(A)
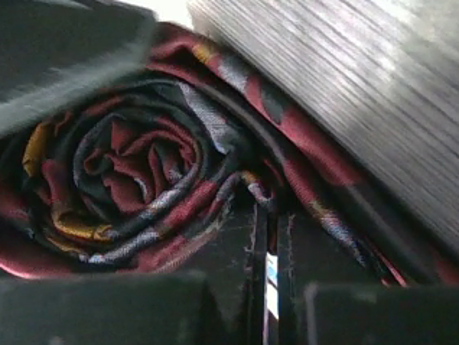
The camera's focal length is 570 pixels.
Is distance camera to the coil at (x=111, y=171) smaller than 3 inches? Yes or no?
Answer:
No
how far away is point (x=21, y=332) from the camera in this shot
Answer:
1.4 inches
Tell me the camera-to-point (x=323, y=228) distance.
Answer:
4.4 inches
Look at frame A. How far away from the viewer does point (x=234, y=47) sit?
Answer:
4.6 inches
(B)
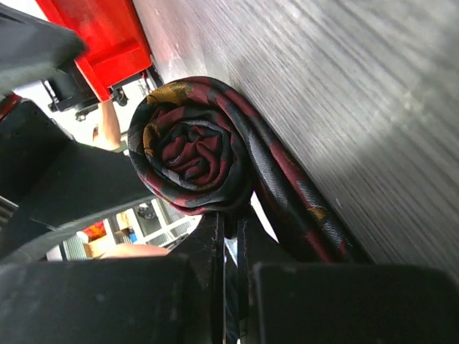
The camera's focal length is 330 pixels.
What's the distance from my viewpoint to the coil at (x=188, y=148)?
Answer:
5.0 inches
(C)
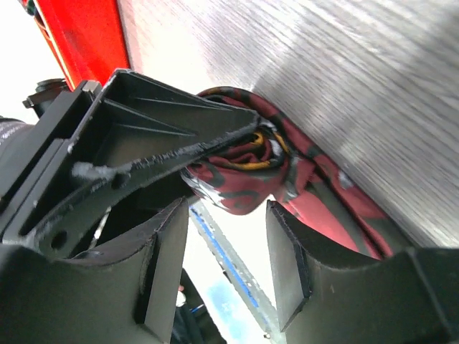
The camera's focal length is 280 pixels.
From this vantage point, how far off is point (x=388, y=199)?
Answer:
4.7 inches
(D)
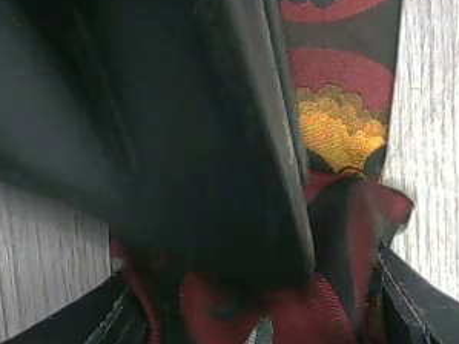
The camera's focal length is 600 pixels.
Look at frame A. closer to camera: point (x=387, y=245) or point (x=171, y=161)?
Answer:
Point (x=387, y=245)
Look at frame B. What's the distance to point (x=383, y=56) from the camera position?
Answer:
1.8 inches
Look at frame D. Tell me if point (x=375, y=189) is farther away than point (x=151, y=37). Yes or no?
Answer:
Yes
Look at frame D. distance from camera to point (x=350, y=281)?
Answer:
4.1 inches
